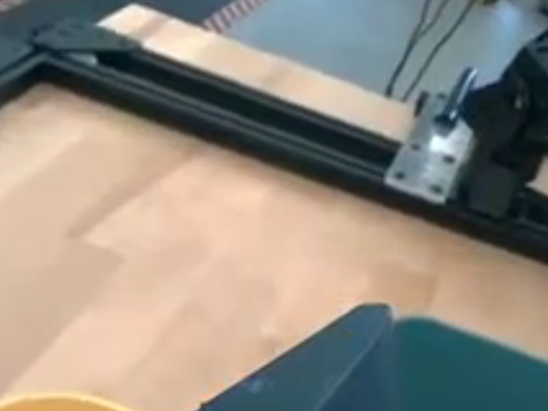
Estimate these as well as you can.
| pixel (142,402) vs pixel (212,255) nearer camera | pixel (142,402) |
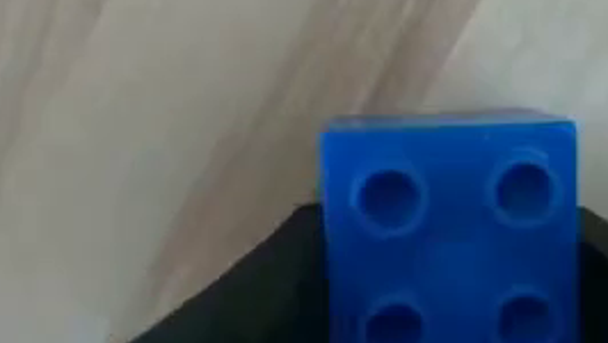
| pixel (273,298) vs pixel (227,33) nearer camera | pixel (273,298) |
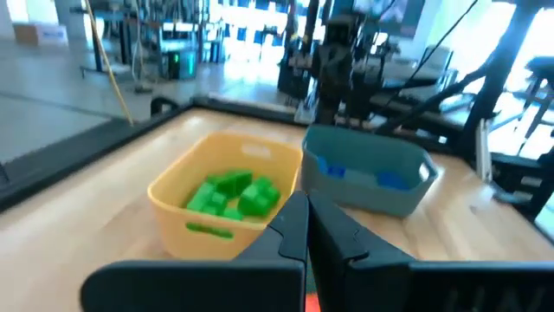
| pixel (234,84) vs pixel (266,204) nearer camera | pixel (266,204) |
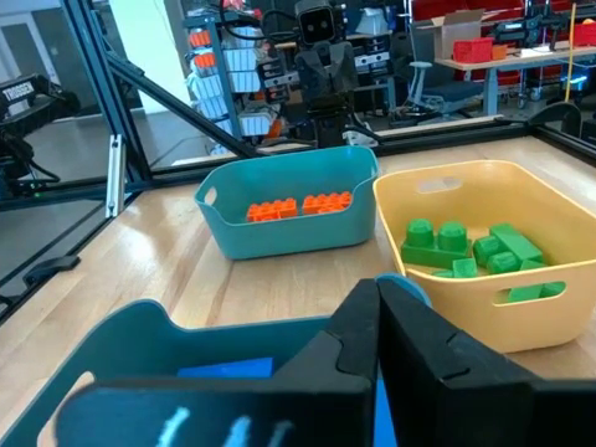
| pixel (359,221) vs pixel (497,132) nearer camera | pixel (359,221) |
